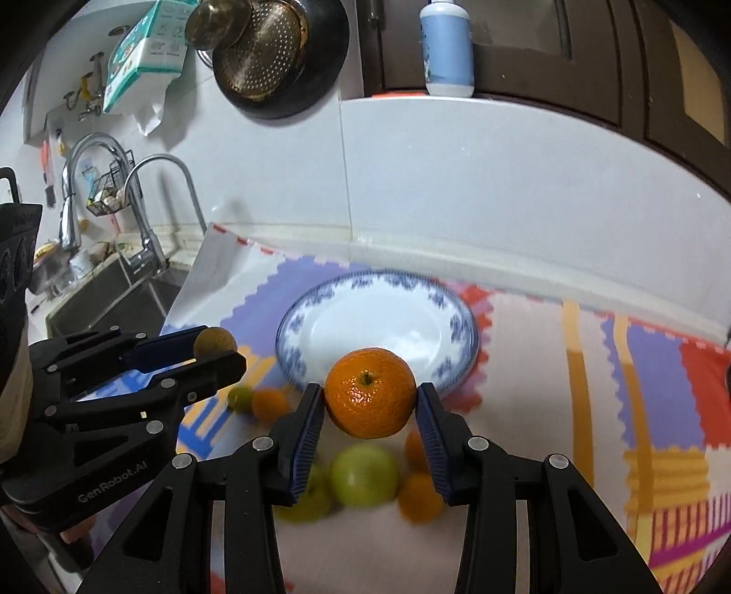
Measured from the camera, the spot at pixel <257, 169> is 38.5 cm away.
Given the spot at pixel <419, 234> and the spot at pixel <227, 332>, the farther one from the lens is the spot at pixel <419, 234>.
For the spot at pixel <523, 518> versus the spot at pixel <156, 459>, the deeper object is the spot at pixel <523, 518>.
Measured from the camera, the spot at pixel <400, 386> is 10.7 cm away.
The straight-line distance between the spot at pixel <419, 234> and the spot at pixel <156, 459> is 36.2 cm.
